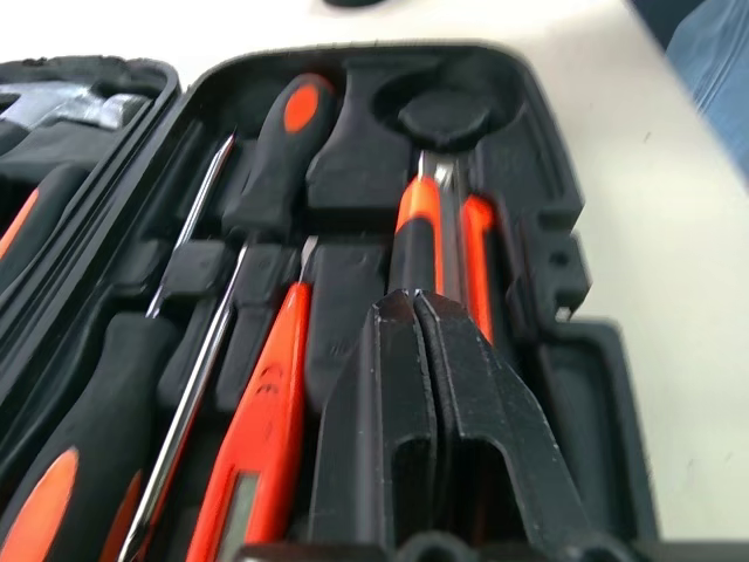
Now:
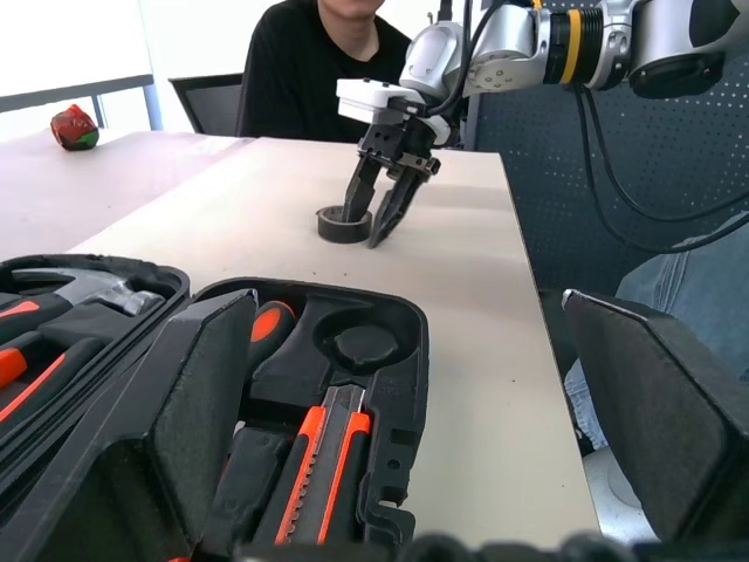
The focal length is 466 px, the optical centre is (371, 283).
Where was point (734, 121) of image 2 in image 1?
out of view
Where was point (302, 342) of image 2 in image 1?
[360, 123]
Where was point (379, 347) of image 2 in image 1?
[465, 115]
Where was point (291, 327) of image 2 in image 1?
[338, 106]
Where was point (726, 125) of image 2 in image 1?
out of view
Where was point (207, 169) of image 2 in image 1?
out of view
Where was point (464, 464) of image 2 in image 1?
[616, 249]
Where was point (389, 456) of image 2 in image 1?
[547, 249]
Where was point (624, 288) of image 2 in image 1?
[678, 40]
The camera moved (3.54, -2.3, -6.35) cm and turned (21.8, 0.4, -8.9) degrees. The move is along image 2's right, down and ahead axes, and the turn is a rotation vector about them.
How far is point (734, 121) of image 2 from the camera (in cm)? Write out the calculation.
Same point in image 1: out of view, so can't triangulate
Depth by eye ≈ 94.5 cm
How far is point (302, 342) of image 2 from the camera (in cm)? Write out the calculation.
Same point in image 1: (360, 123)
Lens distortion: small
Corrected for the turn = (360, 123) rotated by (-21.8, -0.4, 8.9) degrees = (368, 305)
Disparity in x = 368 − 302 = 66 px
Pixels from centre = 368 − 371 = -3 px
Depth = (focal length × move right − pixels from centre × move ahead) ÷ disparity = (466 × 3.54 − (-3) × (-6.35)) ÷ 66 = (1649.64 − 19.05) ÷ 66 = 1630.59 ÷ 66 = 24.7 cm
